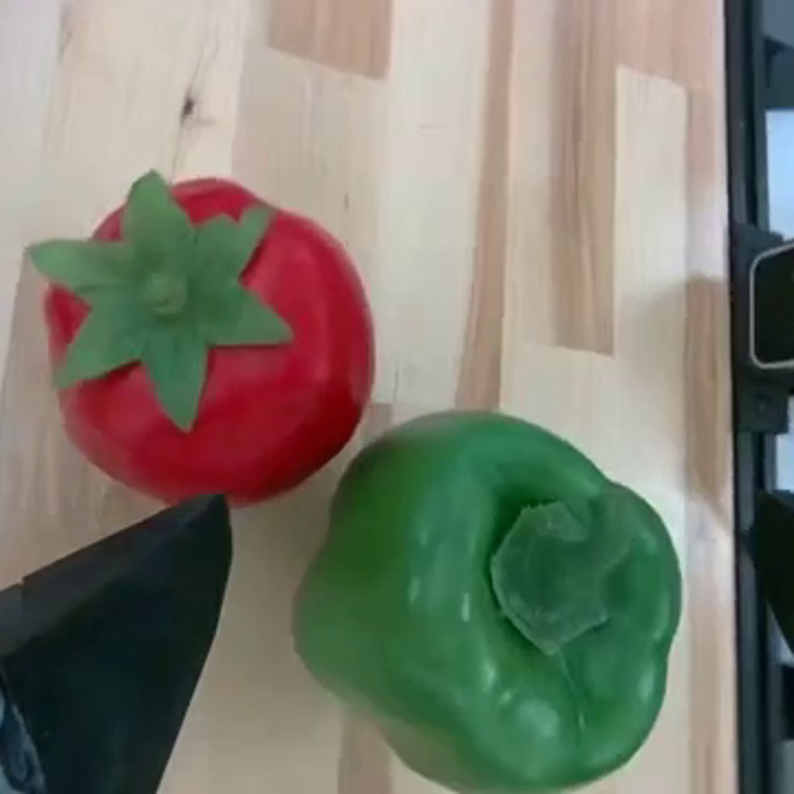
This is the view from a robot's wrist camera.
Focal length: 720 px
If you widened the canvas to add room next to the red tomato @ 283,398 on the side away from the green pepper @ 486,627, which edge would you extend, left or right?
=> left
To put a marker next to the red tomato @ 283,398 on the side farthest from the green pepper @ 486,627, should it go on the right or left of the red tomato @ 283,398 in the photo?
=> left
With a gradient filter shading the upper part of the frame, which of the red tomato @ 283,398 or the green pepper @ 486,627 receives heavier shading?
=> the red tomato
